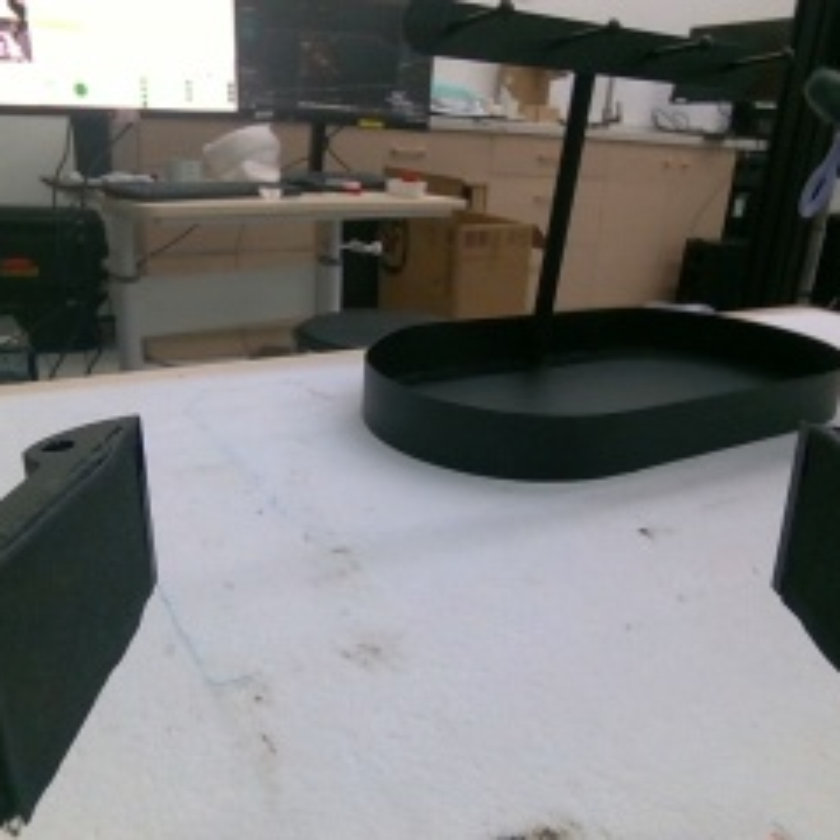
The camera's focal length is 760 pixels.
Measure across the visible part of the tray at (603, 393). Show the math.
Actual span ~ 26.8 cm
Opposite edges: (365, 393), (838, 393)
Span in the image = 838 - 365 = 473 px
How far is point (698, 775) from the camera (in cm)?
18.4
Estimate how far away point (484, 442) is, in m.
0.349
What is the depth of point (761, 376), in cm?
51.2
